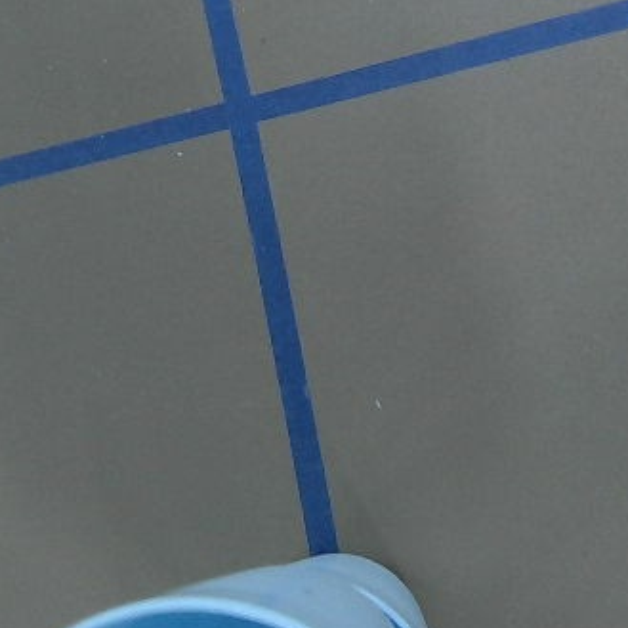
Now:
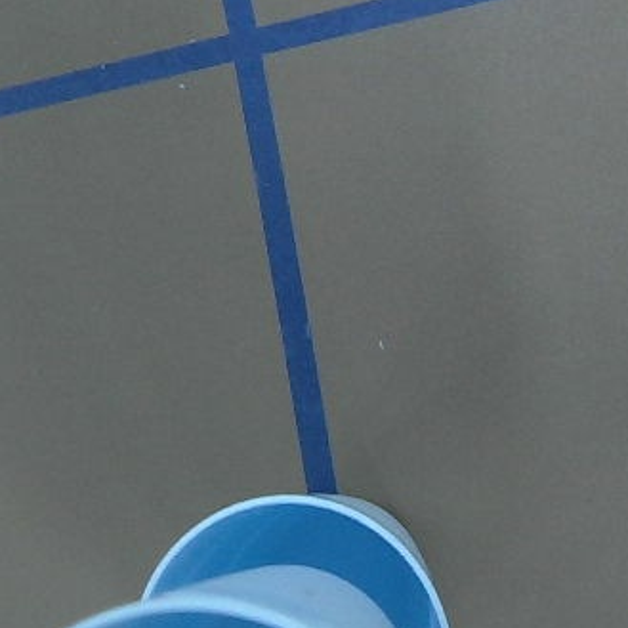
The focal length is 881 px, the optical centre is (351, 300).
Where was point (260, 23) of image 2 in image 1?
[254, 91]
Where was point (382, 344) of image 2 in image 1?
[380, 404]
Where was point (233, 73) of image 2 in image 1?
[229, 140]
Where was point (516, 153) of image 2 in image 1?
[506, 215]
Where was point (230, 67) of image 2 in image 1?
[226, 135]
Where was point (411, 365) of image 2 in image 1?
[408, 424]
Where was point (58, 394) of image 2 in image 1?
[64, 457]
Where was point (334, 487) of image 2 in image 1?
[336, 546]
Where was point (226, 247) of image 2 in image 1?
[225, 310]
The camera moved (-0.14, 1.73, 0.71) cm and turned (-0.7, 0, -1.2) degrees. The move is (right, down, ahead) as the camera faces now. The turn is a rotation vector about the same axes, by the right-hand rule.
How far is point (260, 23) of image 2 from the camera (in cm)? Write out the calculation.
Match in image 1: (254, 91)
Lens distortion: small
With the camera's turn undone = (254, 91) rotated by (0.7, 0, 1.2) degrees = (258, 78)
Disparity in y = 78 - 23 = 55 px
Pixels from centre = 78 - 300 = -222 px
Depth = (focal length * move down - pixels from centre * move ahead) / disparity = (881 * 1.73 - (-222) * 0.71) / 55 = (1524.13 - (-157.62)) / 55 = 1681.75 / 55 = 30.6 cm
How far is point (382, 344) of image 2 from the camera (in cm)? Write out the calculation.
Match in image 1: (380, 404)
Lens distortion: small
With the camera's turn undone = (380, 404) rotated by (0.7, 0, 1.2) degrees = (378, 394)
Disparity in y = 394 - 344 = 50 px
Pixels from centre = 394 - 300 = 94 px
Depth = (focal length * move down - pixels from centre * move ahead) / disparity = (881 * 1.73 - 94 * 0.71) / 50 = (1524.13 - 66.74) / 50 = 1457.39 / 50 = 29.1 cm
